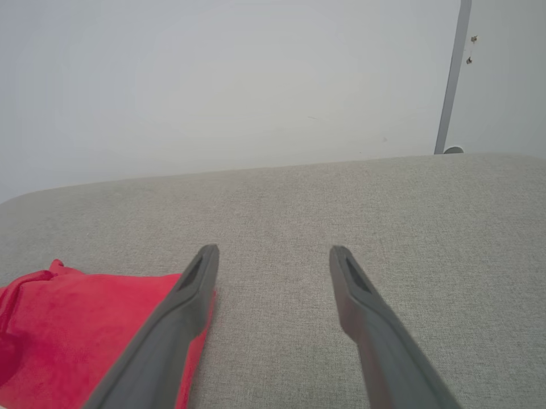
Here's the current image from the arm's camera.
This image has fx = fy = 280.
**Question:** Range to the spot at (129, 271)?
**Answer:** Roughly 309 mm.

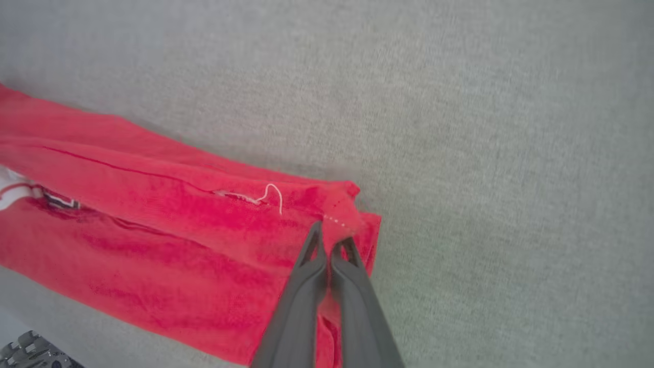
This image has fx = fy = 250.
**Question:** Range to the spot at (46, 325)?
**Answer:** Roughly 183 mm.

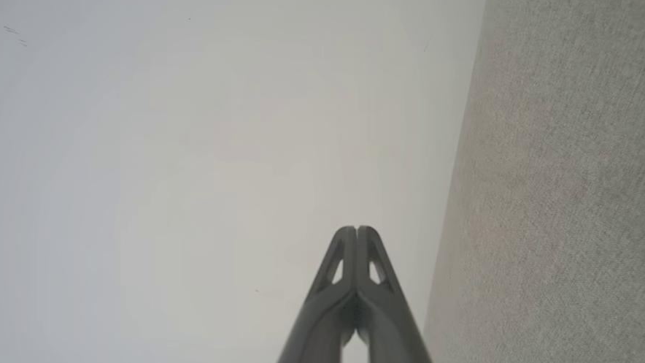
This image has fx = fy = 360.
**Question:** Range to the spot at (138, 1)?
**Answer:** Roughly 470 mm.

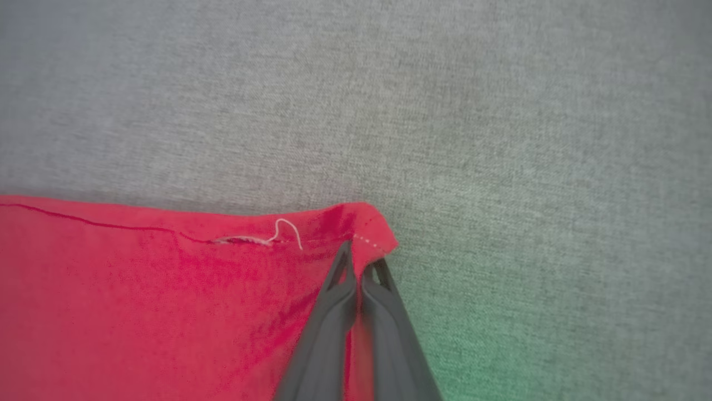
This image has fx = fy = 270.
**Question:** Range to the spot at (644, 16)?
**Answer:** Roughly 117 mm.

